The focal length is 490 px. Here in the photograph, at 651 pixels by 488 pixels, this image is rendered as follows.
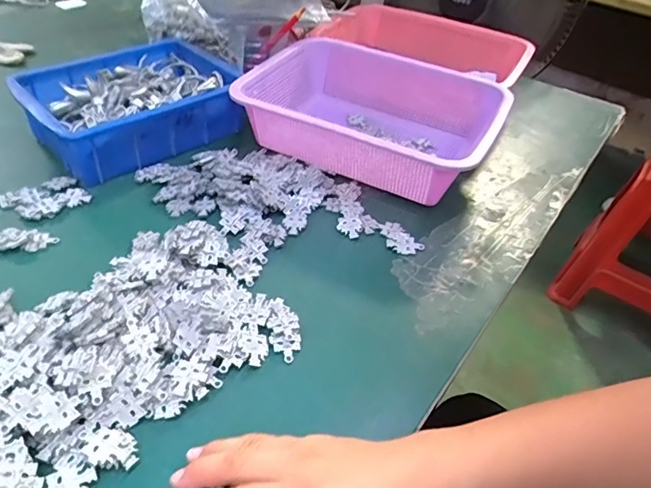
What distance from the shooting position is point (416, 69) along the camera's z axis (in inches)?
26.11

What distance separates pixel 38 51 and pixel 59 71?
241mm

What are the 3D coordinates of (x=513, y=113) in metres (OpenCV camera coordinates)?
(0.301, -0.210, 0.796)

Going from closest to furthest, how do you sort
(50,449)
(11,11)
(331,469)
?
1. (331,469)
2. (50,449)
3. (11,11)

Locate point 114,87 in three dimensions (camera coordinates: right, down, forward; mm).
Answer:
(-240, -178, 543)

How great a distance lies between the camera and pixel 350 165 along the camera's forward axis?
56.2 cm

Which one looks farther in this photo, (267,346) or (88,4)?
(88,4)

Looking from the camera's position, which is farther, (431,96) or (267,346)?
(431,96)

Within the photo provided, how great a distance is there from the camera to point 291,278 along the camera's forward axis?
456mm

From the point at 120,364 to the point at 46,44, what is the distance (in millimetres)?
681

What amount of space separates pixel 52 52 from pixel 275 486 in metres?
0.785

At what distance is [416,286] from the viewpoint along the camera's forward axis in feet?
1.536

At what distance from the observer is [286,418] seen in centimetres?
36.2

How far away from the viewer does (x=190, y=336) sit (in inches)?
14.81

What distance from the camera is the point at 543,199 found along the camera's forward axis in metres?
0.598

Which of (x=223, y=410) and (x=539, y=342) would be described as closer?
(x=223, y=410)

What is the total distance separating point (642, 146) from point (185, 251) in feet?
8.476

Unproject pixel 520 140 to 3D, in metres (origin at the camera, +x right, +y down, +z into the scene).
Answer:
(0.279, -0.148, 0.709)

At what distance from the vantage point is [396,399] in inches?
15.09

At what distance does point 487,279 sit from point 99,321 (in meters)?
0.354

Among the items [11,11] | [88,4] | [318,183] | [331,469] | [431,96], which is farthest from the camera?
[88,4]

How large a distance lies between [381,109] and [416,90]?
6.1 centimetres

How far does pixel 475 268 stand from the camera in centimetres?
49.4
